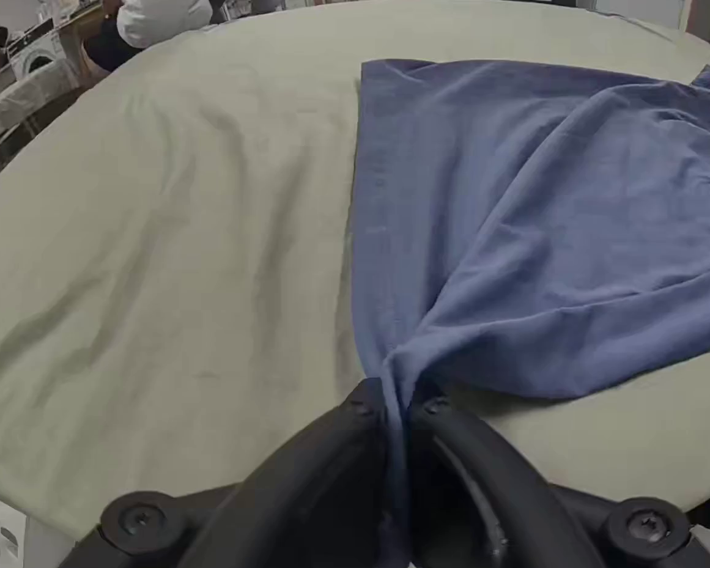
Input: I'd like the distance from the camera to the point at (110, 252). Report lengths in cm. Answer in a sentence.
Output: Looking through the camera, the point at (110, 252) is about 23.1 centimeters away.
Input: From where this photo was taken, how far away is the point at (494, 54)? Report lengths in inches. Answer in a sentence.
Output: Measured from the camera, the point at (494, 54) is 15.5 inches away.
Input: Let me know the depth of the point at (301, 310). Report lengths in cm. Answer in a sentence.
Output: In this image, the depth of the point at (301, 310) is roughly 18.5 centimeters.
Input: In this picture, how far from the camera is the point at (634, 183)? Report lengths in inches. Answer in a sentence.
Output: The distance between the lens and the point at (634, 183) is 7.5 inches.
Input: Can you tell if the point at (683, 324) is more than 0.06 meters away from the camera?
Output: Yes.
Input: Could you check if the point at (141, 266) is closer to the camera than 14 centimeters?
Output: No.
